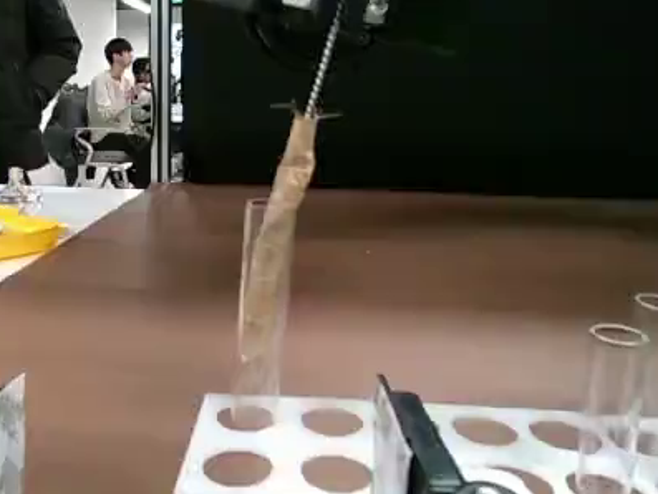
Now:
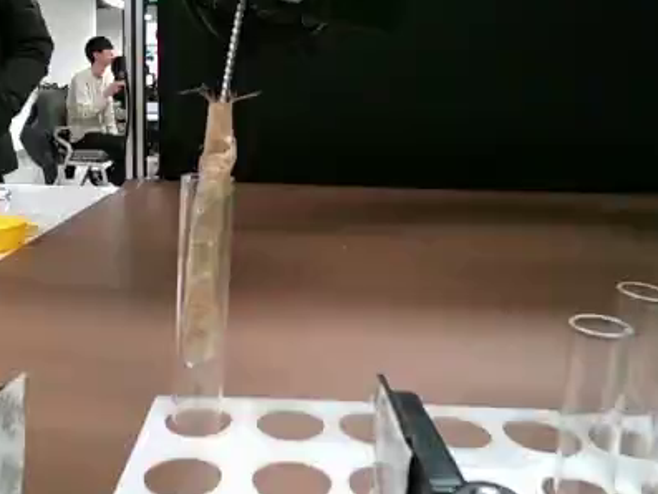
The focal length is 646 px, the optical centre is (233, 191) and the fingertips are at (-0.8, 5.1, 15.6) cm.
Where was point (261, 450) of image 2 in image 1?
[307, 444]
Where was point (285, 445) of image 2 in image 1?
[329, 440]
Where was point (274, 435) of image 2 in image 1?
[318, 430]
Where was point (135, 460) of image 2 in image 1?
[193, 450]
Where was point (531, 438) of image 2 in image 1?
[555, 436]
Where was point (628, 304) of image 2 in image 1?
[646, 314]
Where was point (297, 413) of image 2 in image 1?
[338, 411]
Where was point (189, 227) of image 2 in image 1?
[257, 233]
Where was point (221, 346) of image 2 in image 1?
[280, 346]
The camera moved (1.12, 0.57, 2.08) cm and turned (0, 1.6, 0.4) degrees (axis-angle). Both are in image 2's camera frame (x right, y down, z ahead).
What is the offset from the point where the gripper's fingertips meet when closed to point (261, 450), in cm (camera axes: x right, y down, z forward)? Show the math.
Same point in image 1: (307, 444)
Lens distortion: small
Corrected for the turn = (307, 444) rotated by (0, -1.6, -0.4) degrees = (291, 443)
Shift in x = 291 - 261 = 30 px
Pixels from centre = 291 - 233 = 58 px
Depth = (focal length * move right - pixels from centre * move ahead) / shift = (646 * 1.12 - 58 * 2.08) / 30 = (723.52 - 120.64) / 30 = 602.88 / 30 = 20.1 cm
Right of the camera = (x - centre x) * depth / focal length = (261 - 233) * 20.1 / 646 = 0.9 cm
Down from the camera = (y - centre y) * depth / focal length = (450 - 191) * 20.1 / 646 = 8.1 cm
Offset = (right, down, depth) - fingertips = (0.9, 8.1, 20.1) - (-0.8, 5.1, 15.6) = (1.7, 3.0, 4.5) cm
Between the fingers? no
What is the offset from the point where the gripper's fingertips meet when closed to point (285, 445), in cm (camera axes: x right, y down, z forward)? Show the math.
Same point in image 1: (329, 440)
Lens distortion: small
Corrected for the turn = (329, 440) rotated by (0, -1.6, -0.4) degrees = (312, 438)
Shift in x = 312 - 285 = 27 px
Pixels from centre = 312 - 233 = 79 px
Depth = (focal length * move right - pixels from centre * move ahead) / shift = (646 * 1.12 - 79 * 2.08) / 27 = (723.52 - 164.32) / 27 = 559.2 / 27 = 20.7 cm
Right of the camera = (x - centre x) * depth / focal length = (285 - 233) * 20.7 / 646 = 1.7 cm
Down from the camera = (y - centre y) * depth / focal length = (445 - 191) * 20.7 / 646 = 8.1 cm
Offset = (right, down, depth) - fingertips = (1.7, 8.1, 20.7) - (-0.8, 5.1, 15.6) = (2.5, 3.0, 5.1) cm
Between the fingers? no
